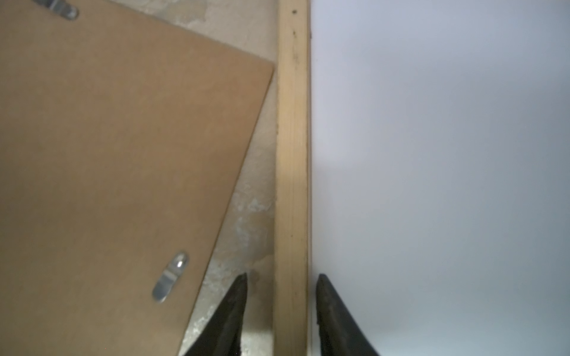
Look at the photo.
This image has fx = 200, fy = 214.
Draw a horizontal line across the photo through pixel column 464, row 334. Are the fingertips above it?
yes
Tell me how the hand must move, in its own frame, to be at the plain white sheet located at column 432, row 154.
8.8 cm to the right, 4.6 cm up and 4.5 cm forward
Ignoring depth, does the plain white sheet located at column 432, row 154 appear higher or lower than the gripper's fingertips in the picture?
higher
